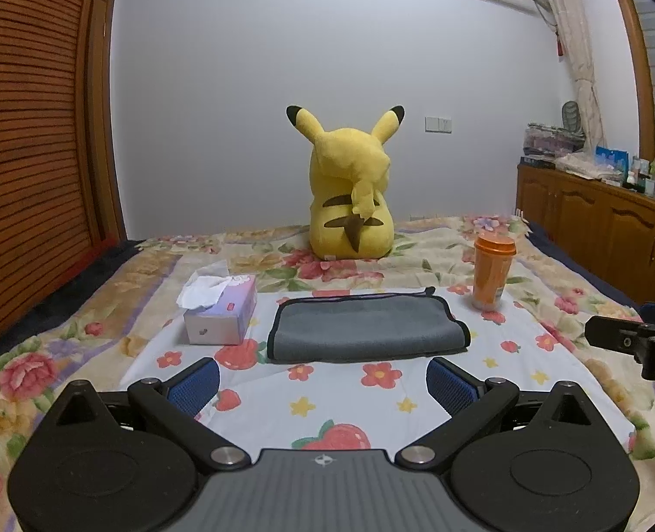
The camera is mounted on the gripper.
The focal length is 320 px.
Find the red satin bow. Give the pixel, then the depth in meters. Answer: I don't see a red satin bow.
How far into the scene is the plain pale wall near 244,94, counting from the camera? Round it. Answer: 1.6 m.
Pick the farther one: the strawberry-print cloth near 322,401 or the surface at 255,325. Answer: The surface at 255,325.
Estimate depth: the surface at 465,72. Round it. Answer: 1.6 m.
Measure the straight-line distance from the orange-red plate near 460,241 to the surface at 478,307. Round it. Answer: This photo doesn't show any orange-red plate.
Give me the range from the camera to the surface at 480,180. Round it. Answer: 1.8 m.
